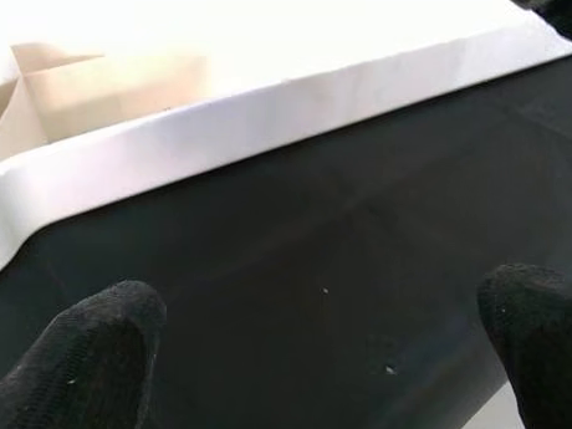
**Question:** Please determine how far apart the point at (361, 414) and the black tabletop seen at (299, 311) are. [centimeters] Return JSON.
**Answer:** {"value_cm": 4.5}

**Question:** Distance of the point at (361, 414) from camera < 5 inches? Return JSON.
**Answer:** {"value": false}

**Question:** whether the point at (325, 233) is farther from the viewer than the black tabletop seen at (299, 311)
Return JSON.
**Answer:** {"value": true}

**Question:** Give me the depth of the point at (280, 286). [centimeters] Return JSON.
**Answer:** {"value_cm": 20.4}

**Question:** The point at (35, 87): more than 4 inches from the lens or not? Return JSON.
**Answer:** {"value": true}

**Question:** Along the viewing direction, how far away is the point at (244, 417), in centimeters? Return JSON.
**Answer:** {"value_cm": 16.6}

